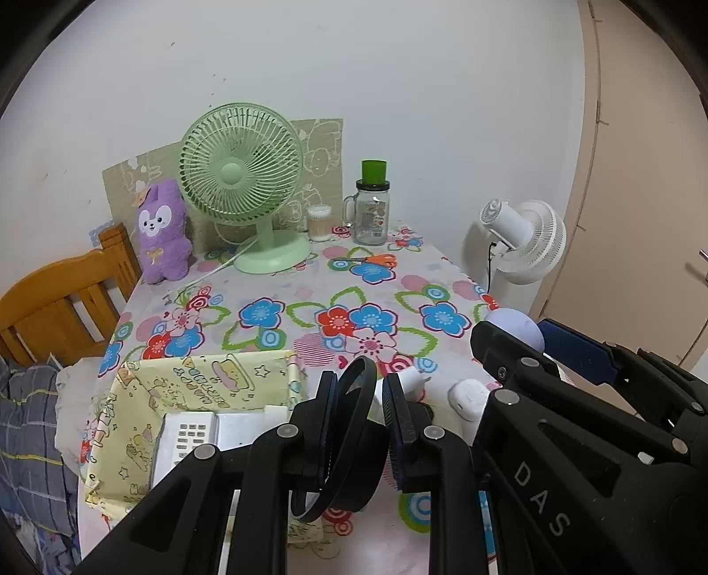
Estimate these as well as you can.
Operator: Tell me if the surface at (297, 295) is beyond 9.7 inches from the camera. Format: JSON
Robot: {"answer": true}
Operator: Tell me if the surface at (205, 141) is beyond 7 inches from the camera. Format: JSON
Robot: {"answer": true}
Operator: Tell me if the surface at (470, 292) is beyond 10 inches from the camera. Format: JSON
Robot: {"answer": true}
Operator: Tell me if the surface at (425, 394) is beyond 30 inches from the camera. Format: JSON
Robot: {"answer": false}
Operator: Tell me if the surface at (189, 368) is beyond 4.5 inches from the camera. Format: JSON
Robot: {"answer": true}
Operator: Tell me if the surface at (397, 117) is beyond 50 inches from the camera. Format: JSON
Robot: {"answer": false}
